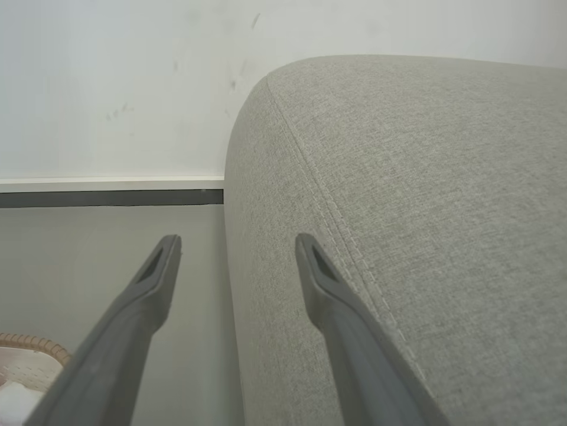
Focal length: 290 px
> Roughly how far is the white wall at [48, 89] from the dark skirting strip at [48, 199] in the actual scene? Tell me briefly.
~9.0 inches
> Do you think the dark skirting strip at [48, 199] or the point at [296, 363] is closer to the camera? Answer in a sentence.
Pretty sure it's the point at [296, 363].
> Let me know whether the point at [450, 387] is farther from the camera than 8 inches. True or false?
false
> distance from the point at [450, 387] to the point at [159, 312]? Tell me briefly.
Around 3.8 inches.
